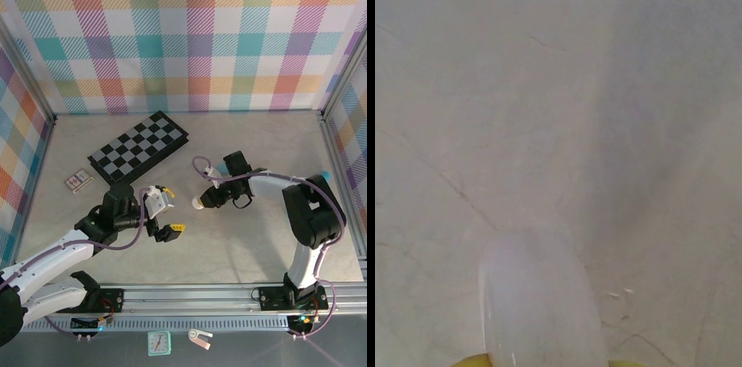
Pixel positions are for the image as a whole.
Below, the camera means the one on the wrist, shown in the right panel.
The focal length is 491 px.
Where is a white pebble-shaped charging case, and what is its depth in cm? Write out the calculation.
Pixel: (542, 340)
Opposite edges: (490, 362), (605, 346)
Apparent size = √((605 - 490)² + (362 - 346)²) = 116 px
Real size ≈ 2.0 cm
Distance = focal length × real size / apparent size = 491 × 2.0 / 116 = 8.5 cm
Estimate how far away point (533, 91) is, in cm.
15.0
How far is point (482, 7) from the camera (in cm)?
16.6
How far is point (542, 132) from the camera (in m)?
0.146
